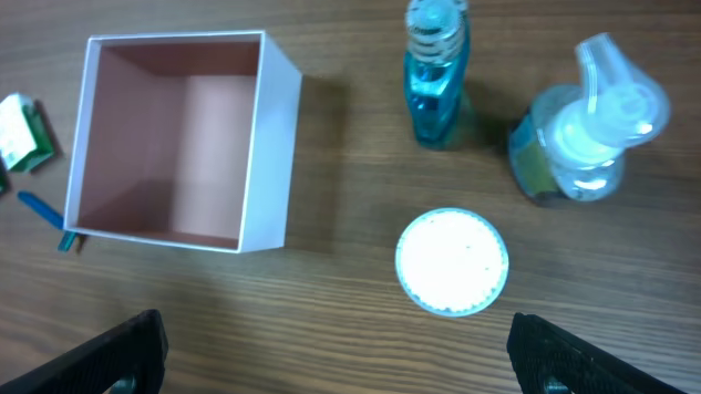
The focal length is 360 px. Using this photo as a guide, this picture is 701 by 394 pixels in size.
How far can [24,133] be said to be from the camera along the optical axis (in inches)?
17.43

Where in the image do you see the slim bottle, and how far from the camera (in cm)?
(436, 75), 22.2 cm

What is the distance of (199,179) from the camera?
1.348ft

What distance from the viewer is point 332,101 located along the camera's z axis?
0.384m

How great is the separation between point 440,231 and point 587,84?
0.136 meters

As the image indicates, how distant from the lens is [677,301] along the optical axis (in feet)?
0.993

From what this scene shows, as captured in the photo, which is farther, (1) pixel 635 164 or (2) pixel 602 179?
(1) pixel 635 164

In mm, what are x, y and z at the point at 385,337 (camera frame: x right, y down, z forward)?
(35, 138, 353)

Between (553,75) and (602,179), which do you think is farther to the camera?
(553,75)

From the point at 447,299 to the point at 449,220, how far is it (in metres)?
0.059

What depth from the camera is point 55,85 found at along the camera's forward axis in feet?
1.549

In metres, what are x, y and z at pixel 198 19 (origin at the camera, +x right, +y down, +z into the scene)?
(-0.184, -0.216, 0.430)

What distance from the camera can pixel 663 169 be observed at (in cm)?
31.2

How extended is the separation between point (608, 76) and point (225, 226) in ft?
1.180

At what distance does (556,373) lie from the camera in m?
0.078

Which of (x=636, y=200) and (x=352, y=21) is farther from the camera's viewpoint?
(x=352, y=21)

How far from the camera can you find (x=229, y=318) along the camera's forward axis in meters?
0.391

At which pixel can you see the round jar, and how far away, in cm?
[451,262], 27.3 cm

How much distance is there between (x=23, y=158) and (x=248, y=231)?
365 mm

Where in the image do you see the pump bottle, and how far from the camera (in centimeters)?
(588,126), 19.1 centimeters
